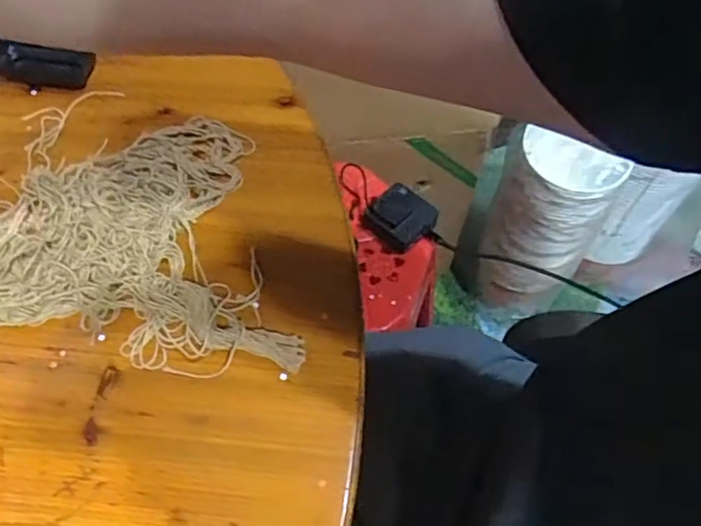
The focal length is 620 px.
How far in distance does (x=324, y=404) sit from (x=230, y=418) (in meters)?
0.07

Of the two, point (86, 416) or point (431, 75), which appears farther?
point (86, 416)

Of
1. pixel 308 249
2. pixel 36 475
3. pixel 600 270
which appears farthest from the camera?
pixel 600 270

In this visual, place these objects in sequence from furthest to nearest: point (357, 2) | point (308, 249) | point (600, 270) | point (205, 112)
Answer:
point (600, 270) → point (205, 112) → point (308, 249) → point (357, 2)

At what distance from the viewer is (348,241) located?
0.52 meters

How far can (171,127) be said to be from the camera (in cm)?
57.2

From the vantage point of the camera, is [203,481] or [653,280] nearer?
[203,481]

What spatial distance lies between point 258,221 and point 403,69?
0.29m

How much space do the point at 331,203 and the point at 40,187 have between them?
25.8 cm

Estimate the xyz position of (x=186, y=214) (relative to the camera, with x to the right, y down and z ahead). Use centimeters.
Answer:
(-14.1, -4.2, 51.9)

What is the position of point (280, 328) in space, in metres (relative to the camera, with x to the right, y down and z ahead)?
(-0.055, 0.051, 0.477)

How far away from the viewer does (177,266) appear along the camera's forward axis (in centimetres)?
49.5

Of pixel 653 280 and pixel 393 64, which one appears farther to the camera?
pixel 653 280

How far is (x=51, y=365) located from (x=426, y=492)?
0.30 m

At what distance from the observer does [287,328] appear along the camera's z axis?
1.567 feet

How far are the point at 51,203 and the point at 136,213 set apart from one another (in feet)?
0.26

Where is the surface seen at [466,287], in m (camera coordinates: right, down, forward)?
(0.244, 0.053, 1.355)

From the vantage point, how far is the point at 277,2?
0.820 feet

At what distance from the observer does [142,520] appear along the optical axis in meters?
0.40

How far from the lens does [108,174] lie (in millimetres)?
528

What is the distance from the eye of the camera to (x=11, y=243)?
1.603 feet

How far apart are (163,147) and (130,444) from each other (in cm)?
26.8

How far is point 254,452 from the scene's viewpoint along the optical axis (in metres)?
0.42
